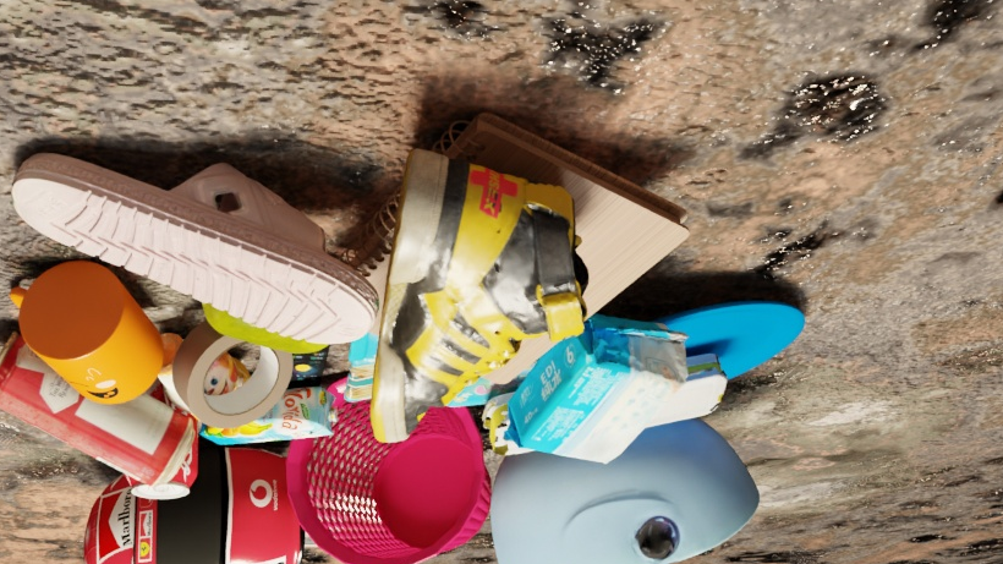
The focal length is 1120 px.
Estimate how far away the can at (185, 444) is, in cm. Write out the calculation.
Edges: (170, 386), (137, 497)
Real span across the view ≈ 10.6 cm
Span in pixels = √((170 − 137)² + (497 − 386)²) = 116 px
Distance from the camera = focal length × real span / span in pixels = 1120 × 10.6 / 116 = 102.3 cm
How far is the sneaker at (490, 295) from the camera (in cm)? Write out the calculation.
Edges: (412, 151), (412, 432)
Real span across the view ≈ 17.7 cm
Span in pixels = 432 − 151 = 281 px
Distance from the camera = focal length × real span / span in pixels = 1120 × 17.7 / 281 = 70.5 cm
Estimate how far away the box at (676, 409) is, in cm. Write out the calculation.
Edges: (484, 427), (727, 379)
Real span across the view ≈ 21.3 cm
Span in pixels = √((727 − 484)² + (427 − 379)²) = 248 px
Distance from the camera = focal length × real span / span in pixels = 1120 × 21.3 / 248 = 96.2 cm
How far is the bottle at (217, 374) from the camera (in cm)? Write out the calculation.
Edges: (158, 375), (250, 375)
Real span across the view ≈ 7.7 cm
Span in pixels = 250 − 158 = 92 px
Distance from the camera = focal length × real span / span in pixels = 1120 × 7.7 / 92 = 93.7 cm
